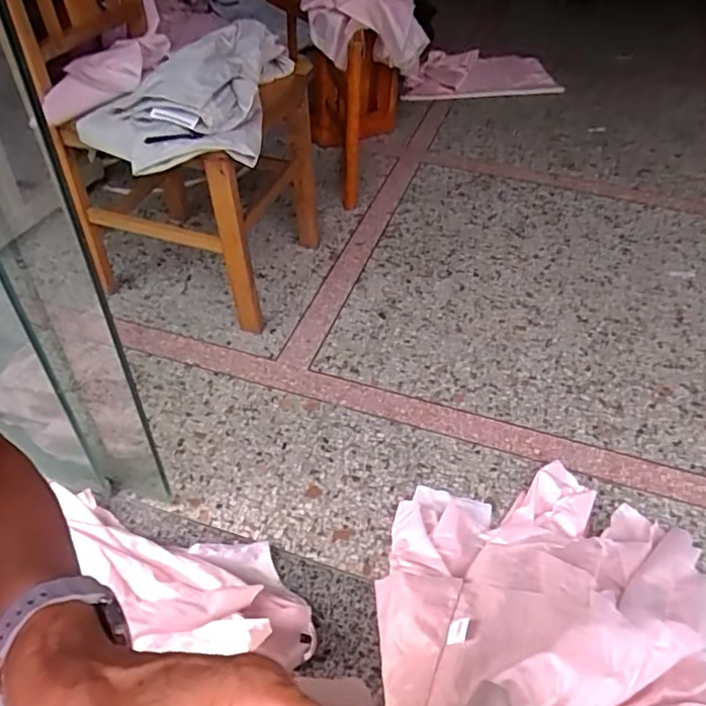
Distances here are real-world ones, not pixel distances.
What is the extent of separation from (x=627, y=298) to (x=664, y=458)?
409mm

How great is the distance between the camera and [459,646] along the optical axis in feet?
2.29

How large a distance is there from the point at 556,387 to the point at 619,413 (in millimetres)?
117

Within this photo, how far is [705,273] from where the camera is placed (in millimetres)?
1360

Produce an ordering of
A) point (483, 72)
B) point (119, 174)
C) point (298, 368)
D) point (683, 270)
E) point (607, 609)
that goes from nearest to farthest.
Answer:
point (607, 609)
point (298, 368)
point (683, 270)
point (119, 174)
point (483, 72)

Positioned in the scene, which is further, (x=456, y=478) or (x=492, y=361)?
(x=492, y=361)

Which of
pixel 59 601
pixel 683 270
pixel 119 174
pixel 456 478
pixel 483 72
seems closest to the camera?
pixel 59 601

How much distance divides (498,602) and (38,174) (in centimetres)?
134.9

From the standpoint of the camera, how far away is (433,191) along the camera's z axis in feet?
5.08

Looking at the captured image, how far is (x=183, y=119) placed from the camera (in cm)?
92.5

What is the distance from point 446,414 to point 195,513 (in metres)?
0.46

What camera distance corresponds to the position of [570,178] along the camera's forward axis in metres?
1.62

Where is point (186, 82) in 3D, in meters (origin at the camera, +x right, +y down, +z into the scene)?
(-0.263, -0.428, 0.950)

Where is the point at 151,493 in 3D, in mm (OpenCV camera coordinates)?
(-318, 221, 954)

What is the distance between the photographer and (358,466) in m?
1.01

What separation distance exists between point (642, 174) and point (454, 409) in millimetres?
995

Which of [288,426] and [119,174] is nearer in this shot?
[288,426]

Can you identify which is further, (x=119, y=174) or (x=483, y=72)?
(x=483, y=72)

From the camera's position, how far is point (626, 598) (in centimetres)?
77.5

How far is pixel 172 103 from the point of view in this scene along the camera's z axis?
36.16 inches

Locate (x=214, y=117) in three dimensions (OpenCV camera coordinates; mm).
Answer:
(-212, -361, 924)

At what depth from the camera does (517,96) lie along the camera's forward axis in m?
1.88

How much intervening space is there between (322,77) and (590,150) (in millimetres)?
771
